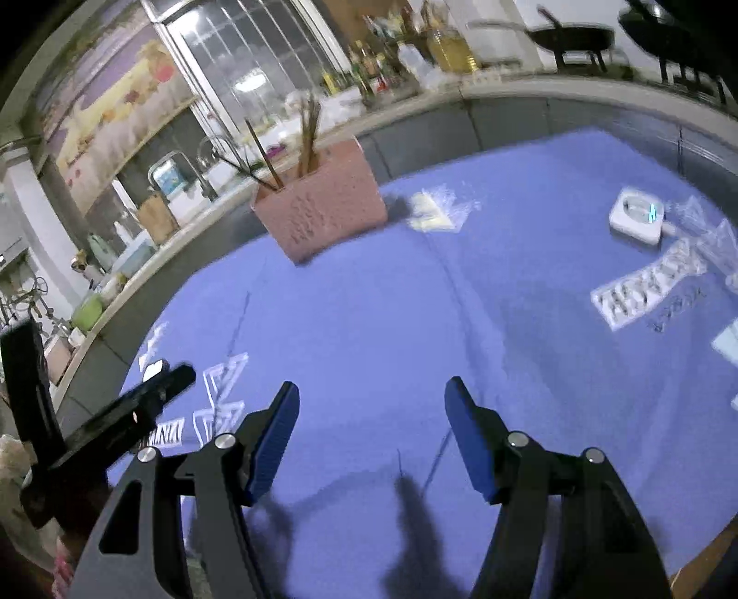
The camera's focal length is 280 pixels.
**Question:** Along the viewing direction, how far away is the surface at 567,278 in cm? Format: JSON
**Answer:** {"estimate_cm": 19.2}

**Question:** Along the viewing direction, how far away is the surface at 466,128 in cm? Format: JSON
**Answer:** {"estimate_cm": 80.5}

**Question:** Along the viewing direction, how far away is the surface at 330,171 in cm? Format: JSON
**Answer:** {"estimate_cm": 31.3}

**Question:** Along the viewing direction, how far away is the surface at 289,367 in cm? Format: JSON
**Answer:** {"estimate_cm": 25.8}

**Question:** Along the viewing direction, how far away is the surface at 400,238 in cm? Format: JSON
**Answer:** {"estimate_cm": 32.6}

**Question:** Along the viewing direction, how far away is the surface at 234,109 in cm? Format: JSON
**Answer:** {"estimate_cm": 108.9}

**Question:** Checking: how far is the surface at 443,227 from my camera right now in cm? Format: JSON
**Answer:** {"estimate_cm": 30.7}

